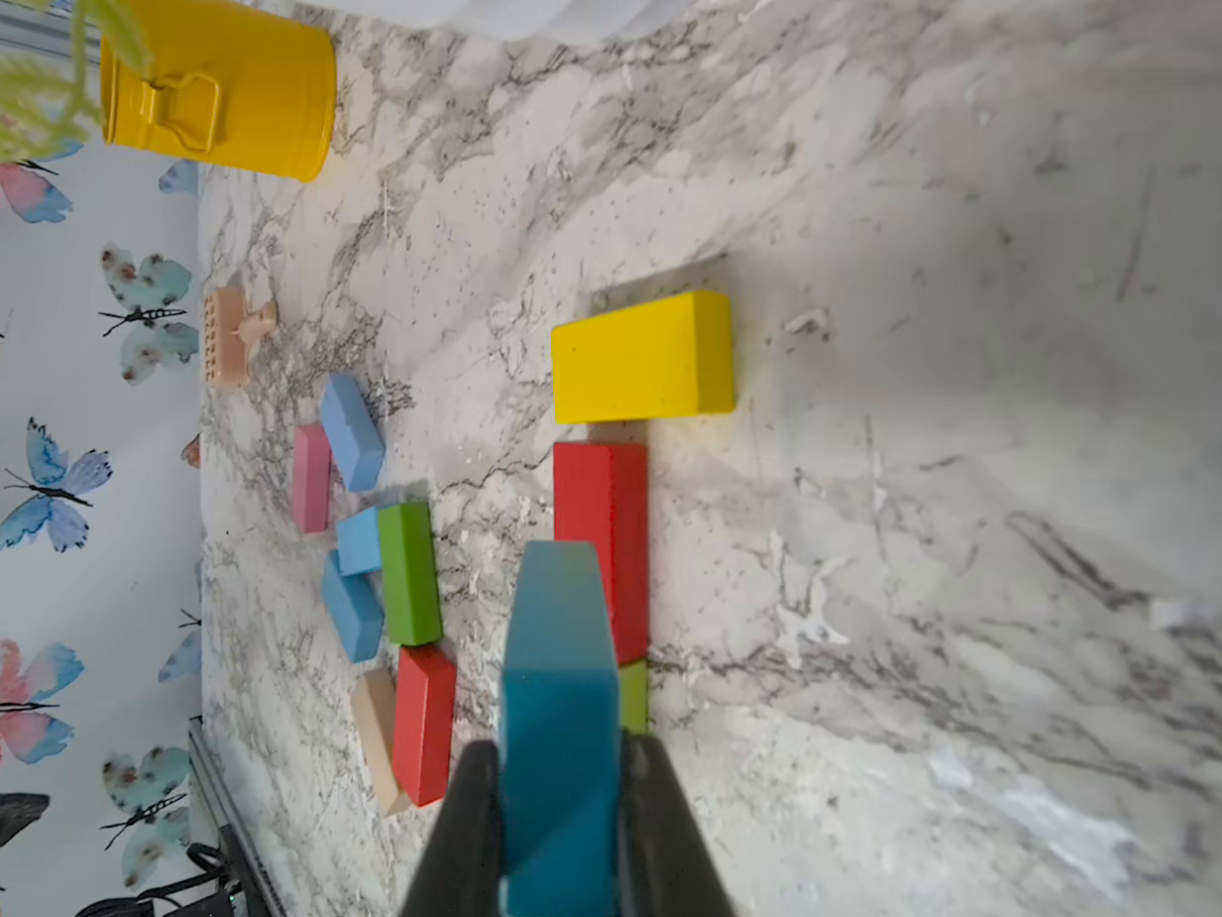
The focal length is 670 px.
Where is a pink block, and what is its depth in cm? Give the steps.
Pixel: (311, 441)
Endpoints: (308, 533), (313, 424)
Size in pixels = √((313 - 308)² + (533 - 424)²) = 109 px
Physical size ≈ 6.6 cm
Depth = focal length × physical size / size in pixels = 670 × 6.6 / 109 = 40.6 cm
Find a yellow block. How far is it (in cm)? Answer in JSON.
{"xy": [641, 363], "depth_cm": 18.3}
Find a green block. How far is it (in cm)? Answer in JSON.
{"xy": [410, 586], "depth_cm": 30.6}
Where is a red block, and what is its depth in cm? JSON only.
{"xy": [423, 693], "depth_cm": 29.5}
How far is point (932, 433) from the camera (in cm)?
13.9
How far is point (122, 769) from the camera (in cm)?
78.5
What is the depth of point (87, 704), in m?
0.76
